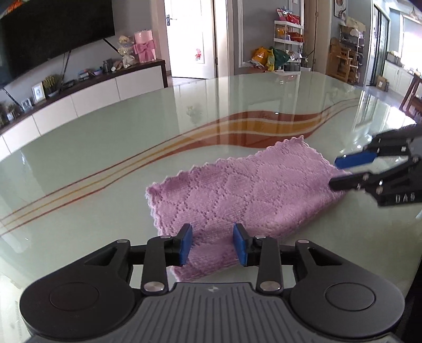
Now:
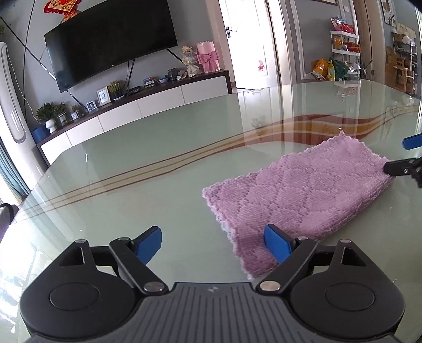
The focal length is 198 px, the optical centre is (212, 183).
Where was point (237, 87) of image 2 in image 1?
[172, 76]
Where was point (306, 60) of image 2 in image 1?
[245, 48]
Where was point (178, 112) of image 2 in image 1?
[111, 112]
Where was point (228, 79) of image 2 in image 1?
[164, 69]
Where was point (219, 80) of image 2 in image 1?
[154, 70]
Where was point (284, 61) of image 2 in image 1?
[223, 49]
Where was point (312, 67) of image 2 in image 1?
[251, 56]
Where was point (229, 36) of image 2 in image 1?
[168, 24]
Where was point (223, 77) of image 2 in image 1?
[159, 67]
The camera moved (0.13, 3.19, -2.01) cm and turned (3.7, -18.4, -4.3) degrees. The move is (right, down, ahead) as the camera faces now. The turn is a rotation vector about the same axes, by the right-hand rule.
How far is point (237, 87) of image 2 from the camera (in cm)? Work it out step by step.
Match in image 1: (172, 76)
Lens distortion: too large to triangulate
Depth ≈ 274.6 cm
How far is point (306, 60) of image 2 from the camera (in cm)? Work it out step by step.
Match in image 1: (245, 48)
Lens distortion: too large to triangulate
Depth ≈ 179.1 cm
